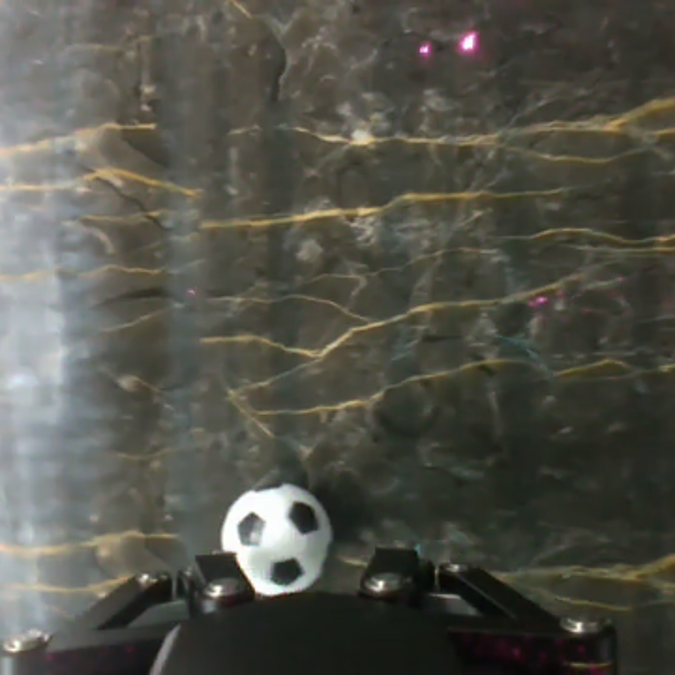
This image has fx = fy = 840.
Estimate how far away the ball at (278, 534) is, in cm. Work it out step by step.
True size ≈ 3.5 cm
Endpoints: (244, 495), (316, 579)
Apparent size = √((316 - 244)² + (579 - 495)²) = 111 px
Distance = focal length × true size / apparent size = 840 × 3.5 / 111 = 26.5 cm
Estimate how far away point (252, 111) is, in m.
0.30
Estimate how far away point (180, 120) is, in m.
0.30
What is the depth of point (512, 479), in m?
0.28
